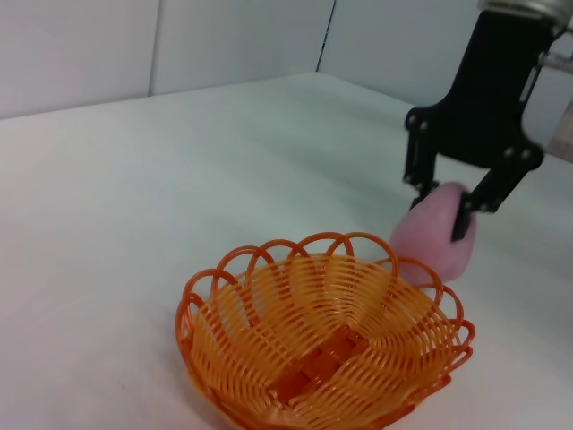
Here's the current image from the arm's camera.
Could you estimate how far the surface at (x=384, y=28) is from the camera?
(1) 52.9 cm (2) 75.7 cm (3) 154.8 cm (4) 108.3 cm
2
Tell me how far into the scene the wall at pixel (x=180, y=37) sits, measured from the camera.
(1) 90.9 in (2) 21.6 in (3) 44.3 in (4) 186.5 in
2
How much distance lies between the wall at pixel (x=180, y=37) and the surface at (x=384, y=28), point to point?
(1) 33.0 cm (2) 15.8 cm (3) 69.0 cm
1
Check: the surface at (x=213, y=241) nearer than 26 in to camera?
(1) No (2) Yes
2
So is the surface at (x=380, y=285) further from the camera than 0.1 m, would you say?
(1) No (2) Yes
2
